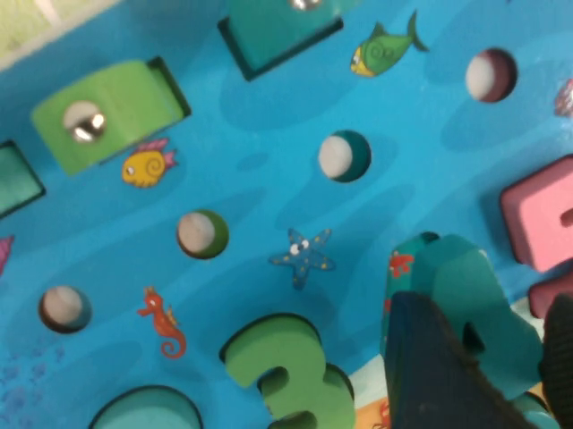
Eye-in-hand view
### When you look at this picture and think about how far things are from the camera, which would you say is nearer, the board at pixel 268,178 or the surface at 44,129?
the surface at 44,129

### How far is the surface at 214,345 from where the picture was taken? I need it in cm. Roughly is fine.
13 cm

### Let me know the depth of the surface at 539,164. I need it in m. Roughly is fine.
0.13 m

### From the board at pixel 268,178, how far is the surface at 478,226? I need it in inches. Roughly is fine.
2 in

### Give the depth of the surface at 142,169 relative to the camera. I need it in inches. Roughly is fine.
5 in

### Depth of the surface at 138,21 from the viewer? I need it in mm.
109 mm

